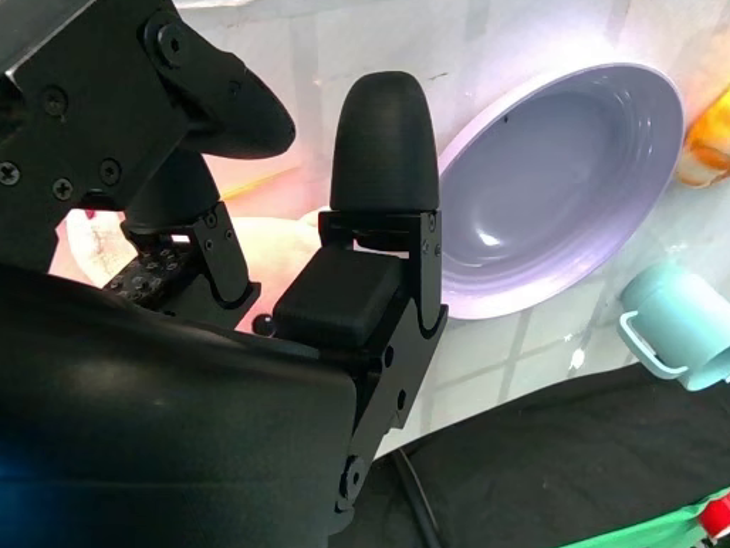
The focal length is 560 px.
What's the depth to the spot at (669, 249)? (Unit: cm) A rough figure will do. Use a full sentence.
The camera is separated from the spot at (669, 249) by 50 centimetres.
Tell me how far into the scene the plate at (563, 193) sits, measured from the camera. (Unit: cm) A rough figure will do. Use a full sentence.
The plate at (563, 193) is at a depth of 38 centimetres.
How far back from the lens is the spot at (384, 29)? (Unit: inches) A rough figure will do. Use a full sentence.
The spot at (384, 29) lies at roughly 10 inches from the camera.
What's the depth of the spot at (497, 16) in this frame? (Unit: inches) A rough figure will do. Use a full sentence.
In camera coordinates, the spot at (497, 16) has a depth of 11 inches.
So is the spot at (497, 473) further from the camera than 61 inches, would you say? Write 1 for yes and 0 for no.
0
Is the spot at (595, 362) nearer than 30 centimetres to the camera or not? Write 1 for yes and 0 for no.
0
